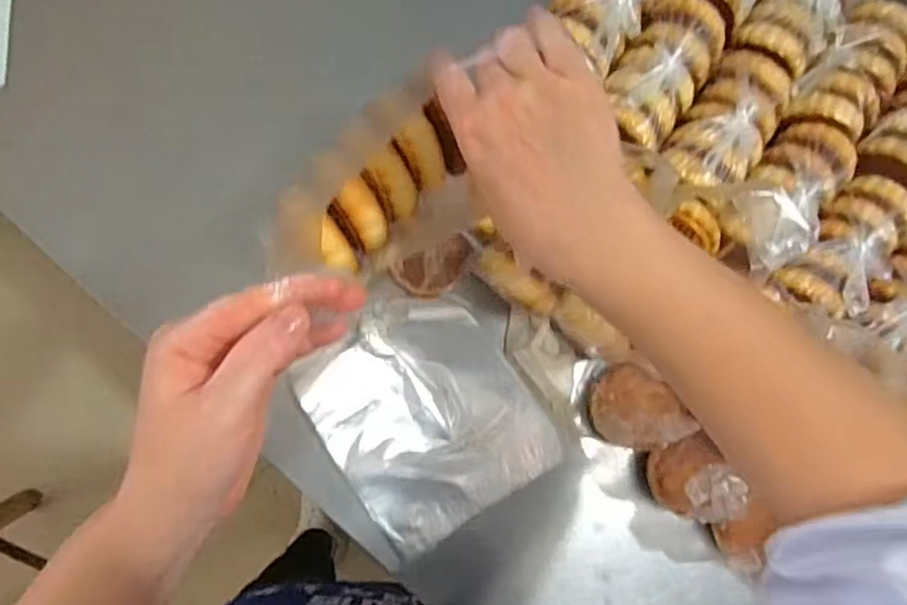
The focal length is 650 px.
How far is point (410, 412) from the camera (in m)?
0.572
